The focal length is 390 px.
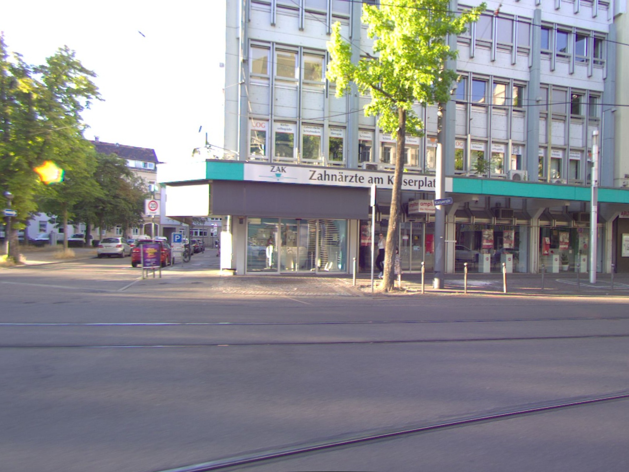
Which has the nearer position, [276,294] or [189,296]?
[189,296]

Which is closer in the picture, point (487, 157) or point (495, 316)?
point (495, 316)

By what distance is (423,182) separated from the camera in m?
14.6

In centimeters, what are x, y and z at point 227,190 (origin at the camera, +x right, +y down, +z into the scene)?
(-295, -151, 1343)

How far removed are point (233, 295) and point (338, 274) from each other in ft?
18.3

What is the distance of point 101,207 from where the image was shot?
38516 mm

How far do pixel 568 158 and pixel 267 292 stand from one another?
18354 mm

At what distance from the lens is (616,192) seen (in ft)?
55.2

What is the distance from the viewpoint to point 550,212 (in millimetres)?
18938

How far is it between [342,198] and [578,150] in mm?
14286

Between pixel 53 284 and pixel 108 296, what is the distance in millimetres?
3486

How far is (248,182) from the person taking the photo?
533 inches

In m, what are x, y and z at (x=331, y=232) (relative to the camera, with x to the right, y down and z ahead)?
(0.76, -0.14, 16.53)

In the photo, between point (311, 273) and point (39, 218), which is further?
point (39, 218)

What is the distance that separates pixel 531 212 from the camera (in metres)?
18.4

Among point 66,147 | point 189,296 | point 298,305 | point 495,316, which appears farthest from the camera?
point 66,147

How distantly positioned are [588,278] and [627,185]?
17.1ft

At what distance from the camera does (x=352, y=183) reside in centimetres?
1425

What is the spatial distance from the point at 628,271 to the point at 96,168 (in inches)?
1547

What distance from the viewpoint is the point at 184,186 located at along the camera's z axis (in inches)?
549

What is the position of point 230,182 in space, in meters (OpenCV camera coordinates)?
(-2.87, -1.77, 13.46)

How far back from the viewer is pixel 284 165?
13597mm

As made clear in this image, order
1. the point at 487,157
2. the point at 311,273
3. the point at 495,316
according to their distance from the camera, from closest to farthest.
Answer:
the point at 495,316
the point at 311,273
the point at 487,157
